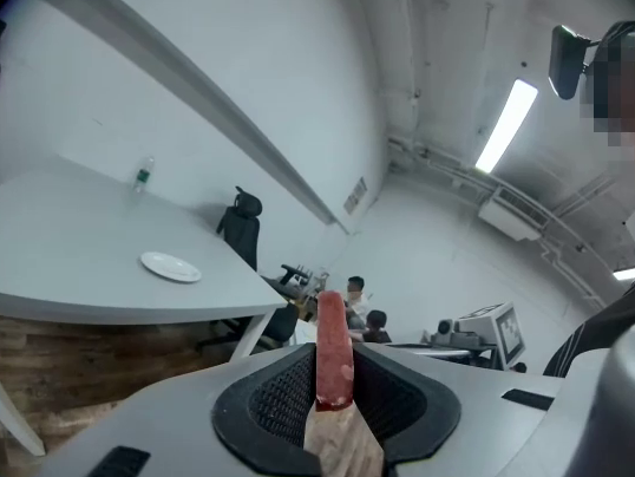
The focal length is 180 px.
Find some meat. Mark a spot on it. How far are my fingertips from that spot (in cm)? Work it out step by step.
Where the fingertips would meet: at (339, 340), depth ≈ 11.0 cm
Meat: at (333, 345), depth ≈ 9.7 cm
Forward = object depth - fingertip depth = 9.7 - 11.0 = -1.3 cm
Right of the fingertips ≈ -0.5 cm
Down from the fingertips ≈ -0.3 cm
Distance = sqrt(forward^2 + right^2 + down^2) = sqrt((-1.3)^2 + (-0.5)^2 + (-0.3)^2) = 1.4 cm
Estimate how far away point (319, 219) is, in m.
2.462
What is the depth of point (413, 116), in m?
1.679
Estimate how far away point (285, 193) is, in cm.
172.5
